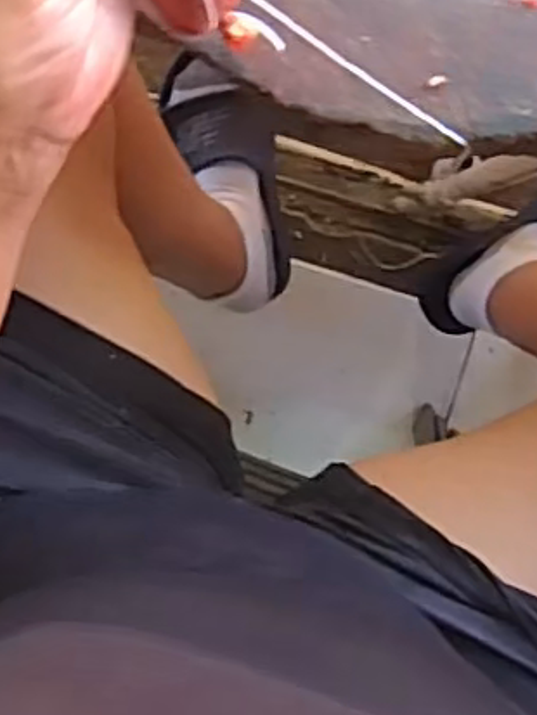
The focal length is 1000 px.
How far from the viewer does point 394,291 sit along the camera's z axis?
105.9 cm

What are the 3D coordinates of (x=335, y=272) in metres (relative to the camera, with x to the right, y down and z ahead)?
(0.070, -0.089, 1.040)

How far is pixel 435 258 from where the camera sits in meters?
1.08

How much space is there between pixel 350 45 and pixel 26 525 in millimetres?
238

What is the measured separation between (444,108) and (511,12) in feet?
0.13

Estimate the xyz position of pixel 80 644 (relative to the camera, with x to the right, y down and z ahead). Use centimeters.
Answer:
(-5.0, 7.7, 27.9)

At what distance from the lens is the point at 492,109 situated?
1.120ft

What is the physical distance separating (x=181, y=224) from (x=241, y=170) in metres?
0.09

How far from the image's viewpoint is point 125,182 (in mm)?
778

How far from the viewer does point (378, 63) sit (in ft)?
1.11

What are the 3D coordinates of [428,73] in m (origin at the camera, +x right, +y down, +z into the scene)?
(0.055, -0.098, 0.339)

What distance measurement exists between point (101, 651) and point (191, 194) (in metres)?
0.56

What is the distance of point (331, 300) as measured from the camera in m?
1.04

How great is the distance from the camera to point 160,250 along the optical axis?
0.81 metres

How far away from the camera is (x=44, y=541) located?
1.375 ft

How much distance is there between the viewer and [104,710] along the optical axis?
0.26 metres
